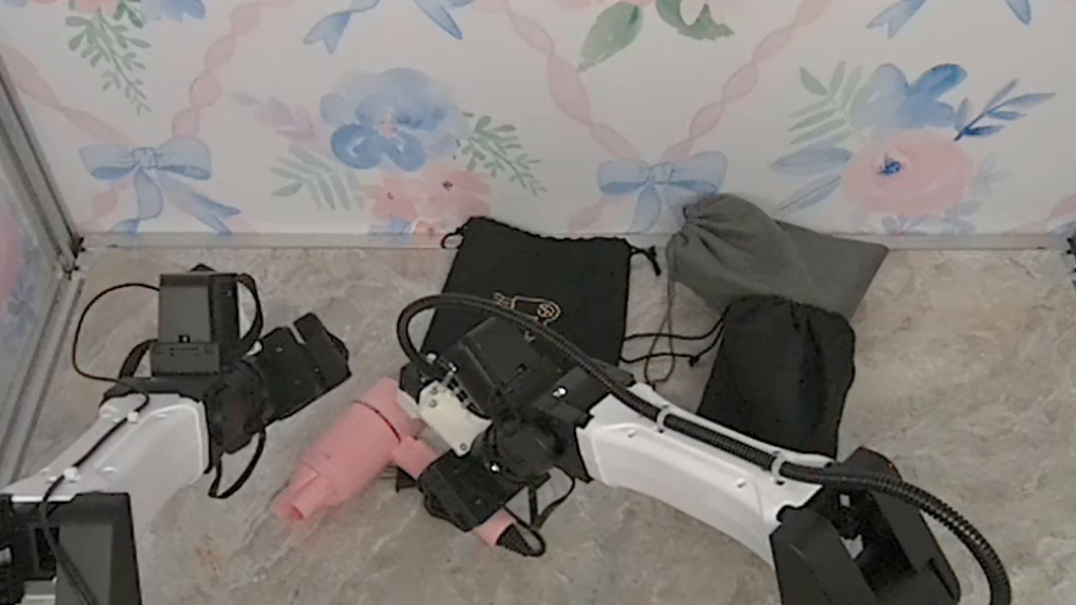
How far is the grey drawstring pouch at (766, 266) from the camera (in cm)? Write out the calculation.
Opposite edges: (673, 235), (859, 297)
Physical size ≈ 20.7 cm
Size in the image = √((859 - 673)² + (297 - 235)²) = 196 px
Focal length ≈ 1080 px
Depth = focal length × physical size / size in the image = 1080 × 20.7 / 196 = 114.1 cm
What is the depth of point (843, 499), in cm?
65.8
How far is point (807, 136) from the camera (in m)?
1.153
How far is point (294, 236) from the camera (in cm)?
124.8
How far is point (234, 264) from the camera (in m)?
1.213
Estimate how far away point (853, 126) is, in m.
1.152
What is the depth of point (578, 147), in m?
1.168
